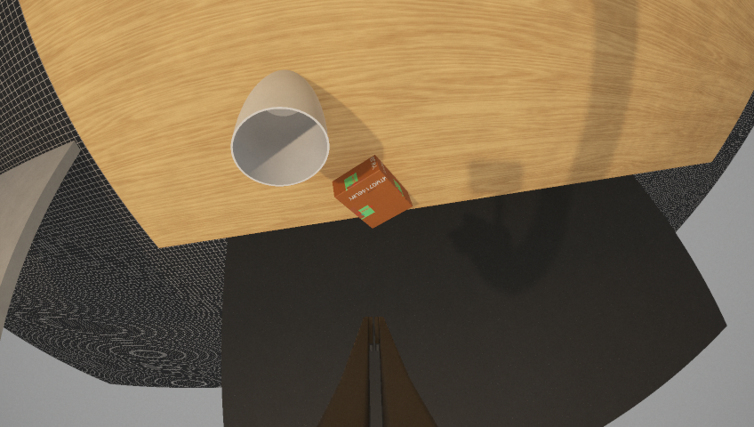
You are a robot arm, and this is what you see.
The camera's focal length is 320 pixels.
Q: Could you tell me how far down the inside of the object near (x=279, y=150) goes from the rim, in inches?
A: 3.6
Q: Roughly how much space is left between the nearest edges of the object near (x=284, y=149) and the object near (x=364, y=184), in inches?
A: 3.9
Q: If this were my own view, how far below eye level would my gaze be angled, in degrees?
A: 39
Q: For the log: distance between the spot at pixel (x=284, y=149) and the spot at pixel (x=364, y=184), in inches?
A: 4.6
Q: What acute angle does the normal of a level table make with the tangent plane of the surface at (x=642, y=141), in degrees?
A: 90
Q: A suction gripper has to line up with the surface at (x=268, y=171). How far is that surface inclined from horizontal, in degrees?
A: 89
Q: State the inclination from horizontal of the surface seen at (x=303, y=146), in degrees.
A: 84
